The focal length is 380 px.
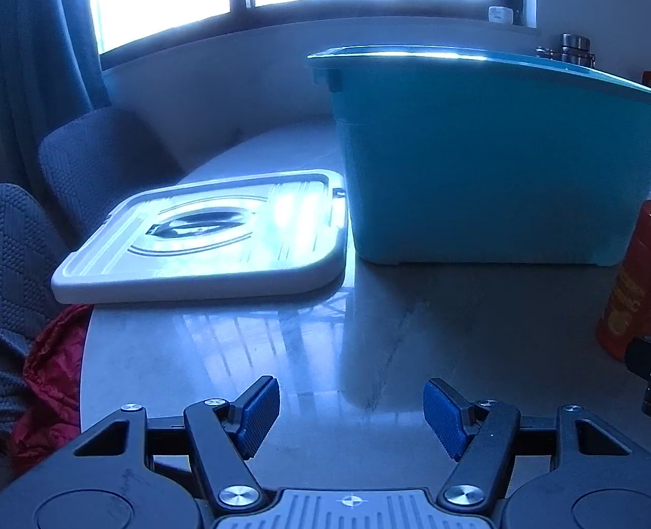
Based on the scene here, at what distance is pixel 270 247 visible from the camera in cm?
32.8

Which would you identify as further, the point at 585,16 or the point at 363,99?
the point at 585,16

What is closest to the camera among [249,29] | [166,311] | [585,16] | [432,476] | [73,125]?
[432,476]

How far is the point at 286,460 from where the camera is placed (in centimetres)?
17.8

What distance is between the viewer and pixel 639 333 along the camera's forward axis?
0.572ft

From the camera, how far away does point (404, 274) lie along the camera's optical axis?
0.983 feet

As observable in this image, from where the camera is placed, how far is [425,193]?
0.867 ft

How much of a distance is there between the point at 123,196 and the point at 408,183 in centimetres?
75.1

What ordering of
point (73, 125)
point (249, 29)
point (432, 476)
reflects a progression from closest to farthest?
point (432, 476) → point (73, 125) → point (249, 29)

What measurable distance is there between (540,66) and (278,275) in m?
0.233

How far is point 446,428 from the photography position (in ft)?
0.341

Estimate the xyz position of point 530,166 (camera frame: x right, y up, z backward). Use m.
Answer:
(0.141, 0.071, -0.235)

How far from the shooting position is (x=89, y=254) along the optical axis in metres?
0.370

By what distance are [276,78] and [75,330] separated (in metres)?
0.680

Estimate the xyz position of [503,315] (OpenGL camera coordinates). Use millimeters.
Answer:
(125, -35, -248)

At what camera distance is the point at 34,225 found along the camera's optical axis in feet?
1.909

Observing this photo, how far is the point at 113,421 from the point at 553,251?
317mm

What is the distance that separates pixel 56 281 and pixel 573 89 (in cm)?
46.2

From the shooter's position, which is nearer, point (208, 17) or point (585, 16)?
point (585, 16)

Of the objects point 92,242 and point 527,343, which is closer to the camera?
point 527,343

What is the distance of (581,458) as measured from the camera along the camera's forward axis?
0.191 ft

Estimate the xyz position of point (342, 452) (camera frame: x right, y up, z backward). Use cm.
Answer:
(0.7, -9.6, -17.9)

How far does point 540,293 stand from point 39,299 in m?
0.780
